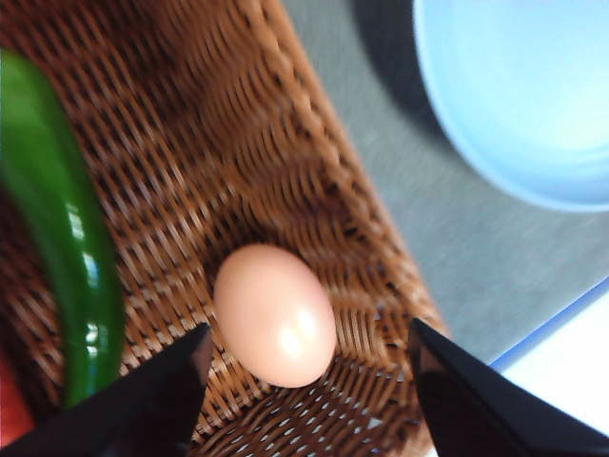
In the comparison between the egg located at (273,309) and the basket located at (219,151), the closer to the camera is the egg.
The green vegetable located at (43,171) lies at roughly 5.8 inches from the camera.
The span of the egg located at (273,309) from edge to edge is 1.7 inches.
